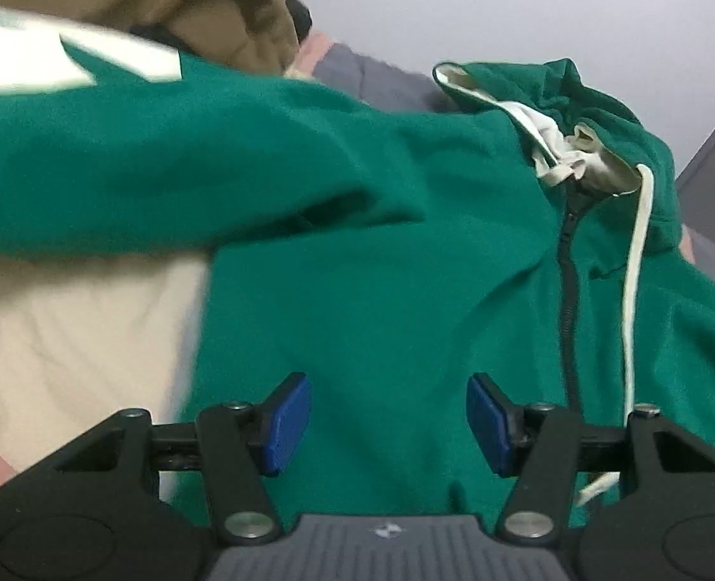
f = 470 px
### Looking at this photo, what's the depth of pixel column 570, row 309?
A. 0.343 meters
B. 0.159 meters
A

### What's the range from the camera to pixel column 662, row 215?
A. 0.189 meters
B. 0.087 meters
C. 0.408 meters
C

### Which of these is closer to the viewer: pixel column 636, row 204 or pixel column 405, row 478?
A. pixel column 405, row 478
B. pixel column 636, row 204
A

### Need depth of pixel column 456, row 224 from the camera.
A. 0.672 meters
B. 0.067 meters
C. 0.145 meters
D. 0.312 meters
D

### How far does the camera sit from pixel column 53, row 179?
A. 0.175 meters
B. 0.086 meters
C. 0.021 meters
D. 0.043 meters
A

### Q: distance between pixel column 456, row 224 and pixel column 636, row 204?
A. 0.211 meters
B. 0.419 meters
A

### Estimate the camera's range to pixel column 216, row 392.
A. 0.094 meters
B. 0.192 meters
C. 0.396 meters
B

